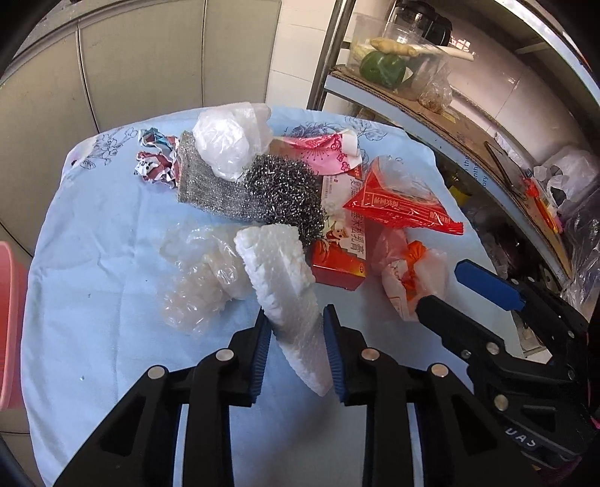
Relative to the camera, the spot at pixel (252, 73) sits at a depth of 74 centimetres.
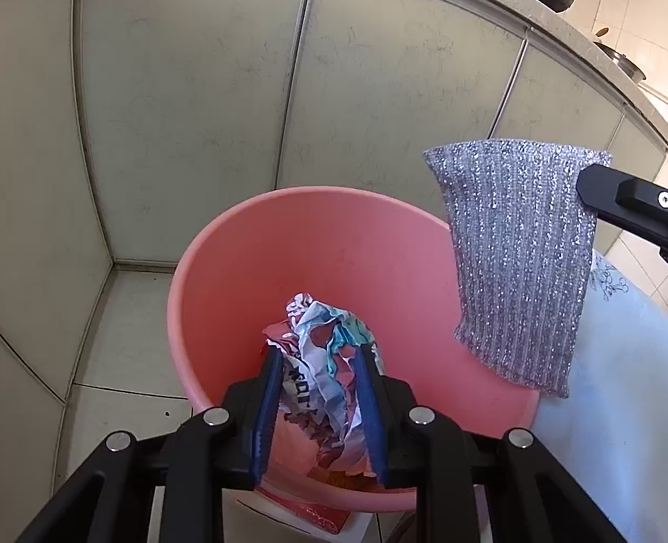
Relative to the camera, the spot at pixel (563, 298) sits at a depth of 12 centimetres.
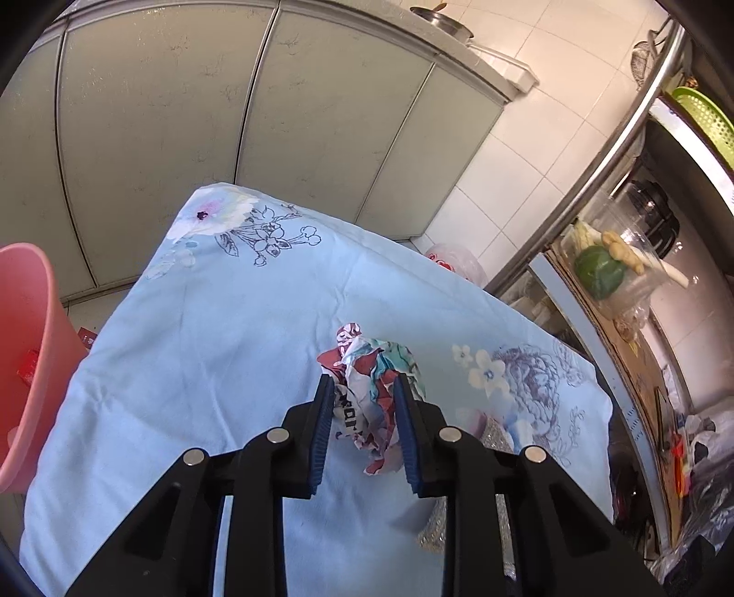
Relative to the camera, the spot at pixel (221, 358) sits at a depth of 15 centimetres.
